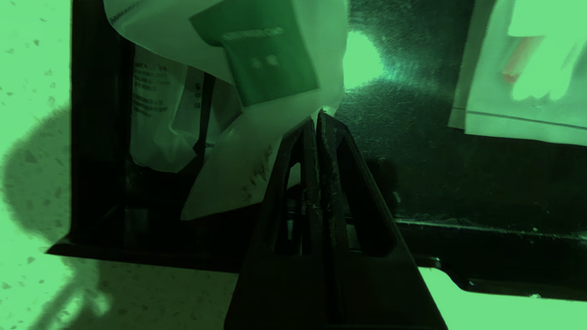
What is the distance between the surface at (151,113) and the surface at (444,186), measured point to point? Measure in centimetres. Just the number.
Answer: 12.1
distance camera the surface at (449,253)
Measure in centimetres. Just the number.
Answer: 15.5
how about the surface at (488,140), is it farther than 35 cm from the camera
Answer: nope
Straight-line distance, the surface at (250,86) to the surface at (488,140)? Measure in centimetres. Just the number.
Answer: 9.7
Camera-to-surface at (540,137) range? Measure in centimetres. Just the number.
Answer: 15.6
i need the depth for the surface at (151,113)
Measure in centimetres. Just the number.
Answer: 16.1
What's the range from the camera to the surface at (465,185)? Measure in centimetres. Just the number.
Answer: 16.9
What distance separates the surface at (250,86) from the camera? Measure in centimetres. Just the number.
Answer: 13.8
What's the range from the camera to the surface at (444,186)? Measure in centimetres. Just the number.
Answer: 16.9
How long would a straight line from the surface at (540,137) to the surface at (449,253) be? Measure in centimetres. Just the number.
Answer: 5.6
